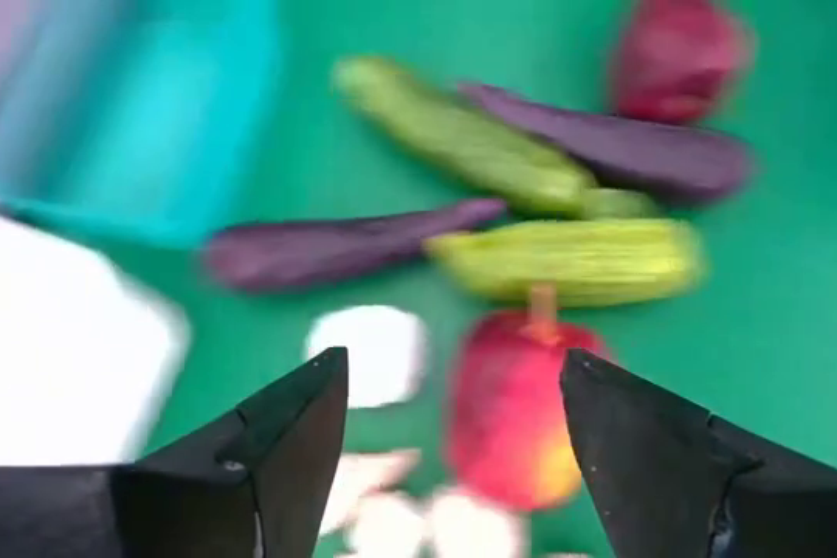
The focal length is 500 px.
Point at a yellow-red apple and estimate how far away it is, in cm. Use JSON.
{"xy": [515, 406], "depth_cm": 20.7}
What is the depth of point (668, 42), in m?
0.254
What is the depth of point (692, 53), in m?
0.251
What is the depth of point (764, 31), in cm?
31.0
